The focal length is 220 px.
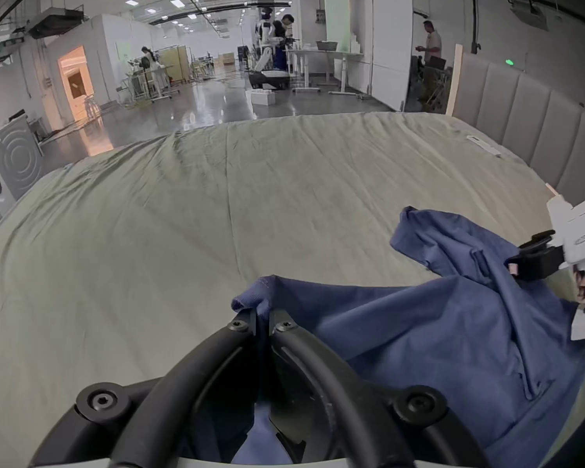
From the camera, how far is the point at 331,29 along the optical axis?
2.752 metres

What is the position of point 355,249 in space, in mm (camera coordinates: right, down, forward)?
(84, 21, 291)

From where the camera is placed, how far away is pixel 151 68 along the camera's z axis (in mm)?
3507

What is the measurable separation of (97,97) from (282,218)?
722.6 cm

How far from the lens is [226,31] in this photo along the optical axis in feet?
14.113

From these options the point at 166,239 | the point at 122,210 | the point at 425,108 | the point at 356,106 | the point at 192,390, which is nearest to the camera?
the point at 192,390

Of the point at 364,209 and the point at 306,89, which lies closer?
the point at 364,209

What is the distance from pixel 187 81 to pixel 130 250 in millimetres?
6896

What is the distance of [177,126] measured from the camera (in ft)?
7.519

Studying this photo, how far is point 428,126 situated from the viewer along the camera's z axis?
686mm

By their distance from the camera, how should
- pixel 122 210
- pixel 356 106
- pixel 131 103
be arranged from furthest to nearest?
1. pixel 131 103
2. pixel 356 106
3. pixel 122 210

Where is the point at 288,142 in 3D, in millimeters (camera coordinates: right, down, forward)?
(-7, -230, 530)

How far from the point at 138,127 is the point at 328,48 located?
318.4 cm

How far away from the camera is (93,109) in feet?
11.144

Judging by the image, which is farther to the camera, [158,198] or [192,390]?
[158,198]

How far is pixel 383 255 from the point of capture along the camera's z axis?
0.927 feet

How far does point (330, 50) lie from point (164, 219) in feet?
12.281

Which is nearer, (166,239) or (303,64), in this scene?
(166,239)

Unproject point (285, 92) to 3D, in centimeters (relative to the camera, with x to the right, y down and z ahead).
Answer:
(-5.7, -227.5, 312.6)

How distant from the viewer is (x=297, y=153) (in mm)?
483

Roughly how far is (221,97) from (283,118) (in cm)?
335.0

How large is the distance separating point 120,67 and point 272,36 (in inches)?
184.85

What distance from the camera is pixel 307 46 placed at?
2.977 meters
